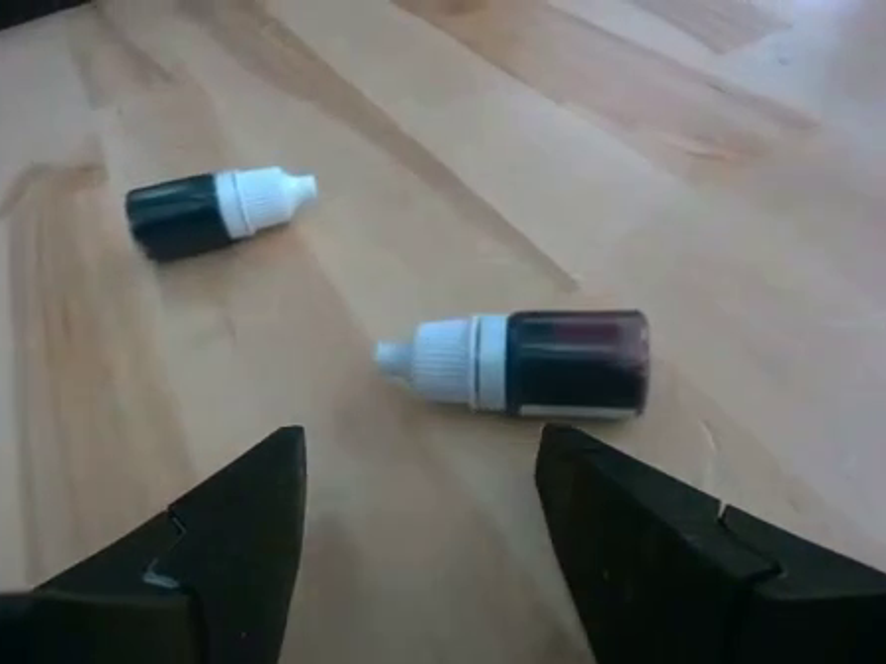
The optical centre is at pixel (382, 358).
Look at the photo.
Query: What translation vector, in centimetres, points from the camera to the small vial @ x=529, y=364? Axes: x right, y down, z forward.
Result: 2.4, 0.2, 10.0
